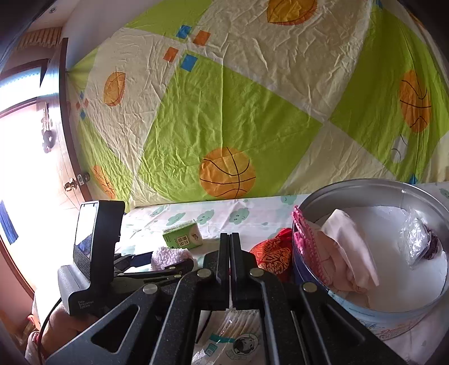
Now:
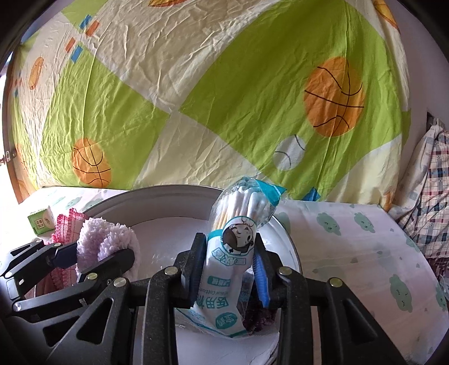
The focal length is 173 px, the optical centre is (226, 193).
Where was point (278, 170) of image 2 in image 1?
[394, 163]
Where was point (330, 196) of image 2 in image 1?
[423, 179]
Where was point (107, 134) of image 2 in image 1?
[257, 142]
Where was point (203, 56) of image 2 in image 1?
[340, 75]
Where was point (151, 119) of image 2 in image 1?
[307, 127]
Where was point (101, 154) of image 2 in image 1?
[247, 162]
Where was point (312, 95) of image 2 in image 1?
[404, 103]
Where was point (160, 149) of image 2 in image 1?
[311, 154]
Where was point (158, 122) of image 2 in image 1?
[312, 130]
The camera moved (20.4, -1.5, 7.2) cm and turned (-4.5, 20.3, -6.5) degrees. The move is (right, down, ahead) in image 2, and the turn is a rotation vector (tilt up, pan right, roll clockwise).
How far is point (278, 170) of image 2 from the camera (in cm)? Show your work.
In image 1: (394, 163)
Lens distortion: too large to triangulate
Depth by eye ≈ 31.8 cm
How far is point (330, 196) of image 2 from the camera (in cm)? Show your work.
In image 1: (423, 179)
Lens distortion: too large to triangulate
Depth by eye ≈ 32.8 cm
